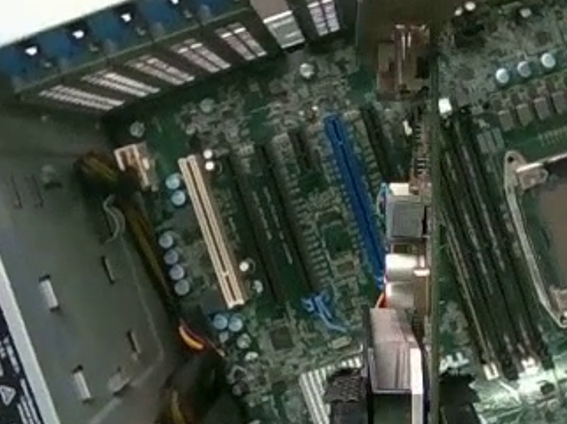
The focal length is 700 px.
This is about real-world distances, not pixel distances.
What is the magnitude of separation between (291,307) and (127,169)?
0.117m

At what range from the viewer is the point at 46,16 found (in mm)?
247

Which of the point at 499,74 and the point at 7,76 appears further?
the point at 499,74

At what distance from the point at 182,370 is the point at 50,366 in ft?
0.273

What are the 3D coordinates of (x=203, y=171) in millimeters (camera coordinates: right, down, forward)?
(-43, -22, 387)

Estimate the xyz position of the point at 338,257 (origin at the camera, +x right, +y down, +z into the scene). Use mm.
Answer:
(32, 26, 389)

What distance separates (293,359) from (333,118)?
137 millimetres

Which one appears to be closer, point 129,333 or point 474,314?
point 129,333

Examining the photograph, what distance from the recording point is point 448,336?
38.3 centimetres

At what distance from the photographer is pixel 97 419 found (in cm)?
29.0

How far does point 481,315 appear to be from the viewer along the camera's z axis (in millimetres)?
378

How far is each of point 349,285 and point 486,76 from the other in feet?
0.457

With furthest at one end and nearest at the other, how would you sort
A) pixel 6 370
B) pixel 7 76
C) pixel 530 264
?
pixel 530 264
pixel 7 76
pixel 6 370

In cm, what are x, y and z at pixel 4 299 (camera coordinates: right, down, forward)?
(-9.9, 3.1, 26.0)

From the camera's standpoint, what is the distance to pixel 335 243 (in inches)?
15.32

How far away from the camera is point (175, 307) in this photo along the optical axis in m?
0.397

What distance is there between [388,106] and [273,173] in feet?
0.240

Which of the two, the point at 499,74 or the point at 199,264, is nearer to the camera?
the point at 499,74

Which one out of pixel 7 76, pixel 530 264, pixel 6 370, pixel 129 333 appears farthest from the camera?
pixel 530 264

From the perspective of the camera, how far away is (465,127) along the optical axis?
14.70 inches

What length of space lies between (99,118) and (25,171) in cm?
10.2

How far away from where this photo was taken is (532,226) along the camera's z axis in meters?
0.373

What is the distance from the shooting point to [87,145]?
1.215 feet
